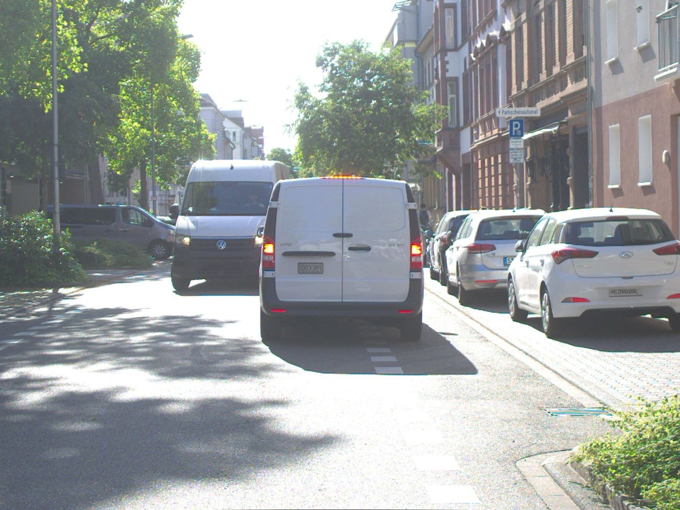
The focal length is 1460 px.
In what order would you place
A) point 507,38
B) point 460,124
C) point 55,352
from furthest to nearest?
point 460,124, point 507,38, point 55,352

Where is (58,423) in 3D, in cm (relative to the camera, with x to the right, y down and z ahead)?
(-207, 123, 1070)

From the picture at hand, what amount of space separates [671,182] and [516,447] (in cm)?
2000

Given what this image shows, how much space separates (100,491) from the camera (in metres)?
8.03

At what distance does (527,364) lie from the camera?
14.9 metres

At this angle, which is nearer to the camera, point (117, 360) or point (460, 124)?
point (117, 360)

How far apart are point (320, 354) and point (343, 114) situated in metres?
39.0

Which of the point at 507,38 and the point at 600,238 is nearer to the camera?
the point at 600,238

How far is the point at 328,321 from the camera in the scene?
17.3m

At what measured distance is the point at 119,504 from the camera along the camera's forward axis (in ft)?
25.4

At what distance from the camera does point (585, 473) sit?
8.36m

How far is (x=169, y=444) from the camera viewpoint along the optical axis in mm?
9714

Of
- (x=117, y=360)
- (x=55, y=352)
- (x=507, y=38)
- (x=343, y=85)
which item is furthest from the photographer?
(x=343, y=85)

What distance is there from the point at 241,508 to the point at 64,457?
192 cm

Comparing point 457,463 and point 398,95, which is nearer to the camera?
point 457,463

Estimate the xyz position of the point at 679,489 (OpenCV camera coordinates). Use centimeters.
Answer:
(166, 114, 712)

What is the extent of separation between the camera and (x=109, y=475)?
8.65m

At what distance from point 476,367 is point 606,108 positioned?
2138 cm

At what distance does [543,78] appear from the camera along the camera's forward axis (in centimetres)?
4502

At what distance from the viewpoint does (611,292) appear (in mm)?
16485

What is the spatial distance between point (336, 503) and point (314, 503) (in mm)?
148

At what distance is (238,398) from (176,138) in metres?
59.4

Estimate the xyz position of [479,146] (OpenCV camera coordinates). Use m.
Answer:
(6.09, -4.68, 63.43)
